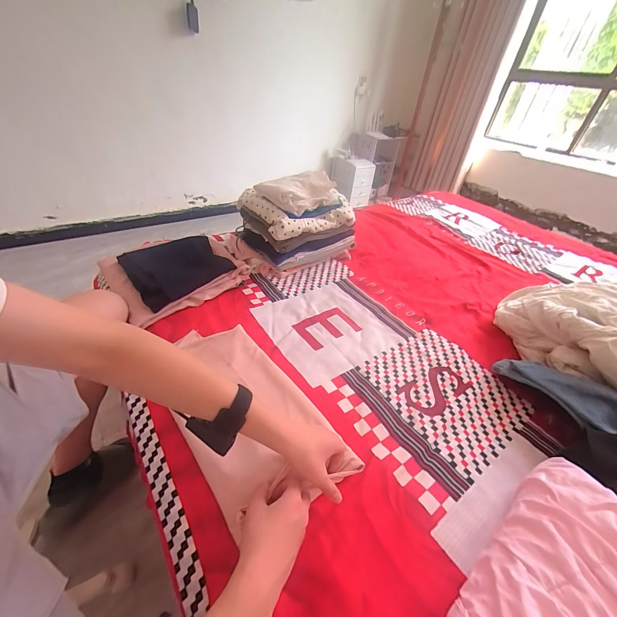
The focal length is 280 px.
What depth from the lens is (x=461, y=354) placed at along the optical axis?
0.719 meters

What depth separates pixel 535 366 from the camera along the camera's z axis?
626mm

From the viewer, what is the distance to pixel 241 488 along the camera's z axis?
442mm

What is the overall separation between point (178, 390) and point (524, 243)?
1.563 meters

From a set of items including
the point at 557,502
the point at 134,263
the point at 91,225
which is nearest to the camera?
the point at 557,502

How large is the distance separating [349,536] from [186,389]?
31.6 cm

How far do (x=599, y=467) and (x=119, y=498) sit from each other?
3.635 feet

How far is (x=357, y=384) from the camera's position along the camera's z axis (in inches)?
24.65

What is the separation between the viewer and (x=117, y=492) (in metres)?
0.840

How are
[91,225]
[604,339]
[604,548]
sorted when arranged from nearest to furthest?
[604,548]
[604,339]
[91,225]

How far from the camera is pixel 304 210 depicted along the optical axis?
88.9cm

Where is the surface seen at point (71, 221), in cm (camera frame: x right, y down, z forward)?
(-171.6, -62.6, 206.0)

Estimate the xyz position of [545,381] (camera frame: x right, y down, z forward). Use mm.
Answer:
(488, 151, 587)

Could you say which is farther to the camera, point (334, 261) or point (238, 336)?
point (334, 261)

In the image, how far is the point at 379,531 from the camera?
1.364 ft

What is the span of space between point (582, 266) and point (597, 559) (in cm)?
127.7

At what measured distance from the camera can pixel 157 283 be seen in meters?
0.726

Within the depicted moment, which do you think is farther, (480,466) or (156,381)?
(480,466)

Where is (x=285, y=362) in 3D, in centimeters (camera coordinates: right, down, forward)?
(-5.3, 12.5, 65.7)

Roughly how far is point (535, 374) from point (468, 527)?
353mm

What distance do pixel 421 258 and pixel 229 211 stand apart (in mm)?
2041

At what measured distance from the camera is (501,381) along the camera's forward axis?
67.4 cm

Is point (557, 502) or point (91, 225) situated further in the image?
point (91, 225)
